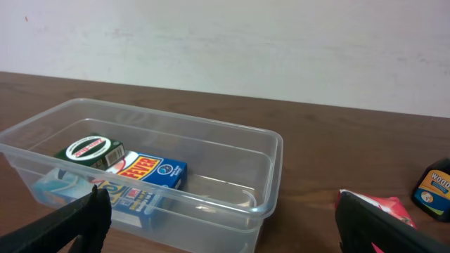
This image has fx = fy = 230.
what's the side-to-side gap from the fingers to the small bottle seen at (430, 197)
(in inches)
Right by 10.6 in
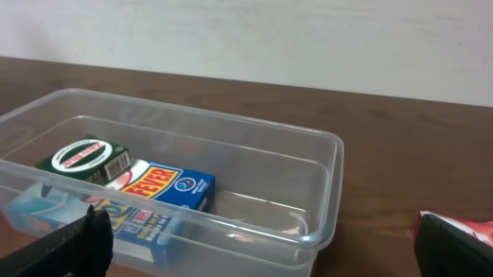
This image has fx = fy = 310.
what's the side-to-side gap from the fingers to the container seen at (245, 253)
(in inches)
Left by 0.5 in
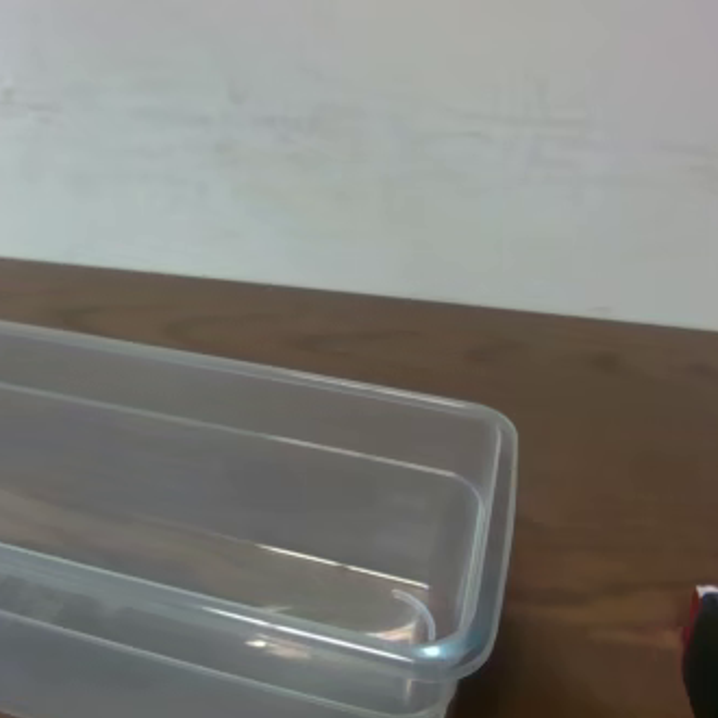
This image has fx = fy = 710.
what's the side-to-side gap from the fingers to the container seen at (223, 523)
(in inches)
Left by 2.2 in
